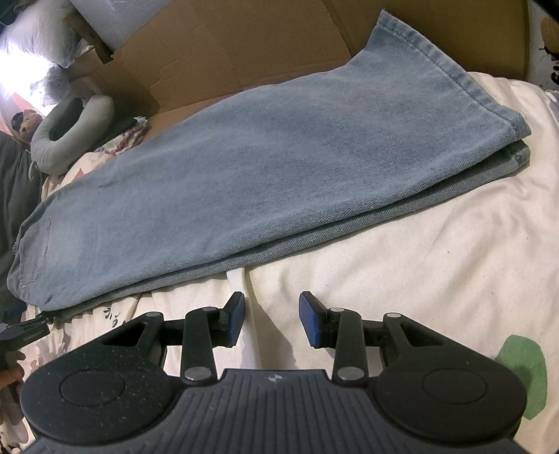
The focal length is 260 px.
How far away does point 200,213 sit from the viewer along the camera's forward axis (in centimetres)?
24.2

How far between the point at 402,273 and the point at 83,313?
1.383 ft

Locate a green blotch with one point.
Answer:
[522, 374]

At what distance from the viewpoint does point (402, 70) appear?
199mm

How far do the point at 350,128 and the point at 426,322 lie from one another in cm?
16.5

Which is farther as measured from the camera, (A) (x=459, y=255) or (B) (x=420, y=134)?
(B) (x=420, y=134)

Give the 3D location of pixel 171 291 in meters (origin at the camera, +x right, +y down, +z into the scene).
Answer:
(-0.104, 0.055, 0.239)

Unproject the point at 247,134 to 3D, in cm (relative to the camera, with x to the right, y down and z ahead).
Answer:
(-3.1, -10.6, 25.8)

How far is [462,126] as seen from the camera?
14.8cm

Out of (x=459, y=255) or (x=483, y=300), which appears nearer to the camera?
(x=483, y=300)

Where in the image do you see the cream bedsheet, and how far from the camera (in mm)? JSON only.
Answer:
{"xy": [402, 272], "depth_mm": 156}

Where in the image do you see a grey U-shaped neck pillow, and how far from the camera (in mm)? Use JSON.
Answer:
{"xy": [70, 136], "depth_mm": 479}

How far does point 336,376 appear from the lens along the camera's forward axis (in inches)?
2.20

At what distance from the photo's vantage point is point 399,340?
0.068 meters

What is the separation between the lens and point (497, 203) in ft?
0.430

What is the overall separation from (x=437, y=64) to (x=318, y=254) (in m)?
0.213

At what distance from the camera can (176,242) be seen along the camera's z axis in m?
0.243

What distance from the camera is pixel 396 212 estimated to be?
164 millimetres

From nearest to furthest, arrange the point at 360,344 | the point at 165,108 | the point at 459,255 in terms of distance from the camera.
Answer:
1. the point at 360,344
2. the point at 459,255
3. the point at 165,108

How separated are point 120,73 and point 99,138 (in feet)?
0.583
